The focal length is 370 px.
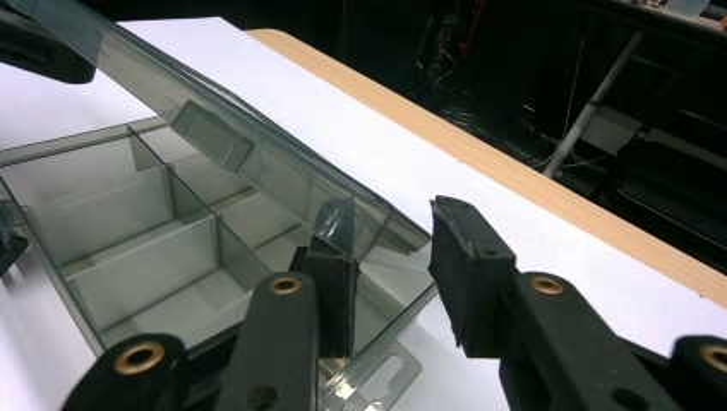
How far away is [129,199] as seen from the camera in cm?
19.5

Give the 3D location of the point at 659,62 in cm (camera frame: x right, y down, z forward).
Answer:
(94.3, -45.3, 117.6)

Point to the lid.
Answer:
(172, 95)

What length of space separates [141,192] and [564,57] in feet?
5.639

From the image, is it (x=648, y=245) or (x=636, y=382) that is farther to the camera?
(x=648, y=245)

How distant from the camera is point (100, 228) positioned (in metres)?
0.192

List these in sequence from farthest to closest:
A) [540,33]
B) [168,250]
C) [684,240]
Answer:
[540,33] > [684,240] > [168,250]

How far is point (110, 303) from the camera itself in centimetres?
16.3

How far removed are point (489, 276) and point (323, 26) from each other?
1493 millimetres

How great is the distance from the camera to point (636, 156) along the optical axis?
947 mm

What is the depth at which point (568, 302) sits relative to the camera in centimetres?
6.4

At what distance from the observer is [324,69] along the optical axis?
0.503m

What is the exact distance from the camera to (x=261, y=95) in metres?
0.369

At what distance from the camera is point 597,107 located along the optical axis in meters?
1.322

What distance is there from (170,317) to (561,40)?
5.722 feet

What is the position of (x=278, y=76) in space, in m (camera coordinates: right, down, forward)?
(-0.092, -0.141, 0.408)

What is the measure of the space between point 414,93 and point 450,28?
36.7cm

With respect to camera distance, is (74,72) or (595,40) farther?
(595,40)
